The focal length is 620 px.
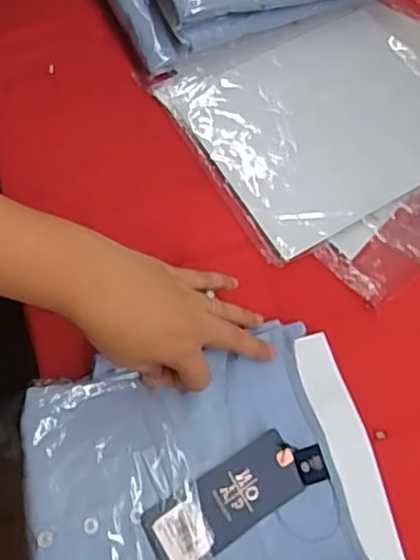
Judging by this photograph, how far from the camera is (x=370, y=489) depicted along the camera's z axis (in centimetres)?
52.4

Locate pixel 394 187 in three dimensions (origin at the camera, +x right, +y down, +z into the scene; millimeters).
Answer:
(176, -94, 630)

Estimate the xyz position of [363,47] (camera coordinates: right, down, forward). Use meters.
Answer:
(0.167, -0.255, 0.676)

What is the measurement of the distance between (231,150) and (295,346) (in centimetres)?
19.6

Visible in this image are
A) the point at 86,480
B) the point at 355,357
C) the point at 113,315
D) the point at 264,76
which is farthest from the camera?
the point at 264,76

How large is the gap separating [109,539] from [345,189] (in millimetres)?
367

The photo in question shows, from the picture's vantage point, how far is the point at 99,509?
1.540 feet

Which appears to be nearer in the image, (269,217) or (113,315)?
(113,315)

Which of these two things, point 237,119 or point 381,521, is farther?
point 237,119

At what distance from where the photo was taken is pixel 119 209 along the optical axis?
1.983ft

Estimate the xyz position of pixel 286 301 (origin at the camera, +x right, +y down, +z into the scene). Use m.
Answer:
(0.065, 0.015, 0.574)

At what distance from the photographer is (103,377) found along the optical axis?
1.716ft

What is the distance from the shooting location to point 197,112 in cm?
62.4

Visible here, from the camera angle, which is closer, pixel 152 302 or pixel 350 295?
pixel 152 302

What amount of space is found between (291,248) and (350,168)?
0.358ft

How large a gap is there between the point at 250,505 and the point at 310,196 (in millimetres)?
274

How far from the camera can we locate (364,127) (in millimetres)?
643

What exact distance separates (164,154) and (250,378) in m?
0.227

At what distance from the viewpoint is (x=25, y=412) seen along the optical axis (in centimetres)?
48.6

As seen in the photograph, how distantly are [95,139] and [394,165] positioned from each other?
29.8 centimetres

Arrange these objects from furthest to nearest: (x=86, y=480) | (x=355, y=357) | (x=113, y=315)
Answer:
(x=355, y=357), (x=86, y=480), (x=113, y=315)

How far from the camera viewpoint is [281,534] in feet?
1.638

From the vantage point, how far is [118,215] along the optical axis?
60.4 centimetres
